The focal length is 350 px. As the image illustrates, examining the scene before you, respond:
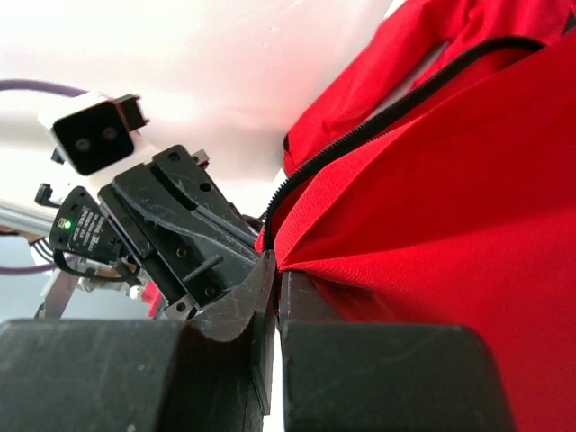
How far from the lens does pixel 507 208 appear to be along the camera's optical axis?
0.14 m

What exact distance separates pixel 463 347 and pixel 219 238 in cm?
16.2

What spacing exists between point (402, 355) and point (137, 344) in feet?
0.08

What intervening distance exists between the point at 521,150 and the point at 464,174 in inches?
1.05

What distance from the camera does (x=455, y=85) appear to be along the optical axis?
0.477ft

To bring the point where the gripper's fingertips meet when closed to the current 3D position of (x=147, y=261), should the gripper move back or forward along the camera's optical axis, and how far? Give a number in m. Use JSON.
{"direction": "forward", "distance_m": 0.078}

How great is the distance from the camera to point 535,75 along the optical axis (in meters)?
0.14

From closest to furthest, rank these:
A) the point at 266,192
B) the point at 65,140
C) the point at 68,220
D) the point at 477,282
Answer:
1. the point at 477,282
2. the point at 65,140
3. the point at 68,220
4. the point at 266,192

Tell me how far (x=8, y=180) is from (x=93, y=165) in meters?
0.57

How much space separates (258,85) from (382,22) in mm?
276

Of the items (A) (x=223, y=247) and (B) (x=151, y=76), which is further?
(B) (x=151, y=76)

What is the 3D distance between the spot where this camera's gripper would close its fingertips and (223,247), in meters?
0.04

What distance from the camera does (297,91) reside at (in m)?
0.70

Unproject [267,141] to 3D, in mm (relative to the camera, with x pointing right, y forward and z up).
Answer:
(-59, 744, 150)

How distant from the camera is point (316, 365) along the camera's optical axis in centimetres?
3.1

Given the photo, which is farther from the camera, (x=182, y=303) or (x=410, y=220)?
(x=182, y=303)

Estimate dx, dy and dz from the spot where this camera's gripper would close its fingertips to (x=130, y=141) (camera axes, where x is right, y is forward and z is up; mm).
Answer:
(-109, 95, 69)

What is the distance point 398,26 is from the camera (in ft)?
1.41

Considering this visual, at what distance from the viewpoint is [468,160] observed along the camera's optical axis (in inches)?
5.50

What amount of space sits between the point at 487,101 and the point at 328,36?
60.2 centimetres

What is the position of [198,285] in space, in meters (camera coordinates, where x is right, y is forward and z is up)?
(-0.060, 0.219, -0.045)

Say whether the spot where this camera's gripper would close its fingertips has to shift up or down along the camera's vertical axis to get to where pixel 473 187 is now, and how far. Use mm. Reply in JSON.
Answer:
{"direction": "up", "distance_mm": 29}

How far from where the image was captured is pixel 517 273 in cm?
13.0

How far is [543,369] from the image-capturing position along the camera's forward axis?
0.13 meters

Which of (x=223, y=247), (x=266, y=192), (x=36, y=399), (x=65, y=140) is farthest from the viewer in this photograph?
(x=266, y=192)

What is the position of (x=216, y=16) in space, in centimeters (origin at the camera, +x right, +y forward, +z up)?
(-13.8, 61.1, 34.3)
